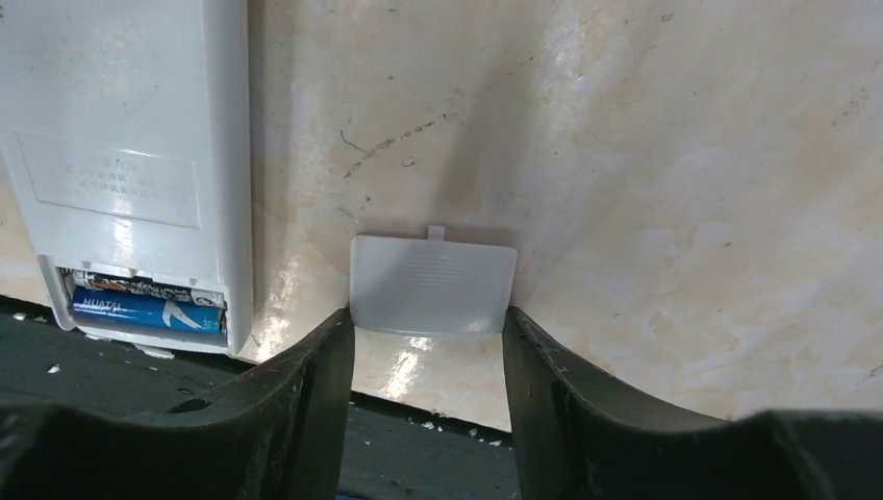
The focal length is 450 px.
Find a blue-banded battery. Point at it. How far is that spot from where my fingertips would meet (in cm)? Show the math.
Where the fingertips would meet: pixel (429, 315), depth ≈ 14.9 cm
Blue-banded battery: pixel (139, 309), depth ≈ 13.3 cm
Forward = object depth - fingertip depth = 13.3 - 14.9 = -1.6 cm
Right of the fingertips ≈ -8.6 cm
Down from the fingertips ≈ -0.4 cm
Straight-line distance = sqrt(forward^2 + right^2 + down^2) = sqrt((-1.6)^2 + (-8.6)^2 + (-0.4)^2) = 8.8 cm
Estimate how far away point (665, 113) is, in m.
0.114
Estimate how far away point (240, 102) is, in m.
0.102
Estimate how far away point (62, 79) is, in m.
0.092
